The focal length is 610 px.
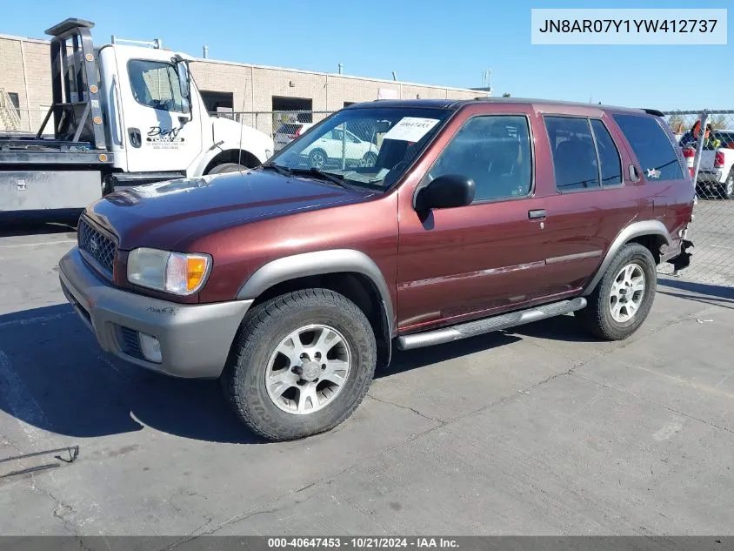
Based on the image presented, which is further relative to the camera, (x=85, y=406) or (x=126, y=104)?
(x=126, y=104)

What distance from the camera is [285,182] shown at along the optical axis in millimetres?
3850

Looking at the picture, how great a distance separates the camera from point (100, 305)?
10.3ft

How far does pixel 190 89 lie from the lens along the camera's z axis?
368 inches

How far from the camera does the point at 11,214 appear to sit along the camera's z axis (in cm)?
1047

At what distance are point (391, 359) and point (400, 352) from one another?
0.49 feet

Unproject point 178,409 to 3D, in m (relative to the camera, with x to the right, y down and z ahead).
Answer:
(-1.14, 0.81, 3.68)

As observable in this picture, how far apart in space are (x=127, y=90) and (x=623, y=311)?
730 centimetres

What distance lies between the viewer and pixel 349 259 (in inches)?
130

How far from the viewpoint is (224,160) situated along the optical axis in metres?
9.97

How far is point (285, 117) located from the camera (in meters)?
35.0

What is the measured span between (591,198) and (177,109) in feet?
22.3

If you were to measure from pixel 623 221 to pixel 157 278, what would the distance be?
3566 mm

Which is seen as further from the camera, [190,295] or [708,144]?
[708,144]

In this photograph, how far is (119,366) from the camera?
166 inches

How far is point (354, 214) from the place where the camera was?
11.0 ft

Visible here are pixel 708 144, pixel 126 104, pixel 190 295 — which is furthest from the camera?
pixel 708 144

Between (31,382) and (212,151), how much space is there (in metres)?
6.25

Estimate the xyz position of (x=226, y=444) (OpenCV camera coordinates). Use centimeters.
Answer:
(-76, 92, 331)

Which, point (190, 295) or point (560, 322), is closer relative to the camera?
point (190, 295)

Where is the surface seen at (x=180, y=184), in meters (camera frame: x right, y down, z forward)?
(-1.23, -0.60, 4.00)

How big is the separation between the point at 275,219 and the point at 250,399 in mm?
935

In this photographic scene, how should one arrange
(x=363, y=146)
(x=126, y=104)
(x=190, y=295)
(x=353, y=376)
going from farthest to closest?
(x=126, y=104) > (x=363, y=146) > (x=353, y=376) > (x=190, y=295)
